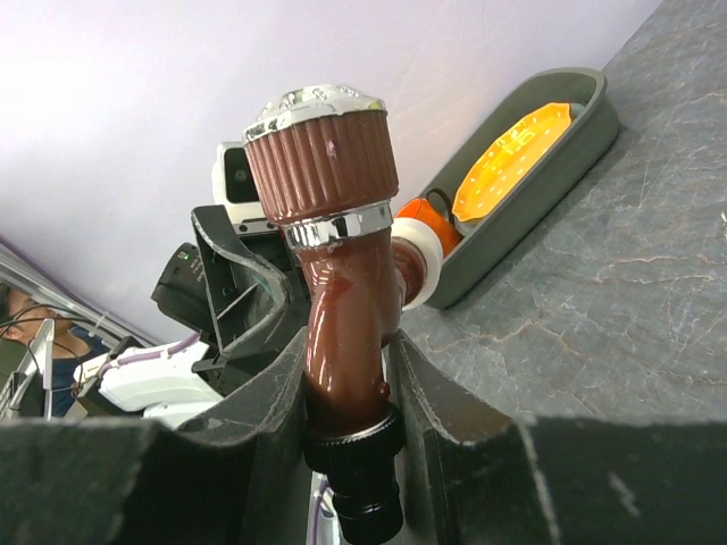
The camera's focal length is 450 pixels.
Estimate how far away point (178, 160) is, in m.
0.683
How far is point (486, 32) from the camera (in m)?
0.659
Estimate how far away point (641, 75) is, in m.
0.526
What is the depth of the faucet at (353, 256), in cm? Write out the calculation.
Actual size ≈ 9.3 cm
Edges: (320, 85), (394, 460)
Apparent size = √((394 - 320)² + (460 - 85)²) = 382 px
Distance from the camera = focal length · actual size / apparent size = 450 · 9.3 / 382 = 11.0 cm
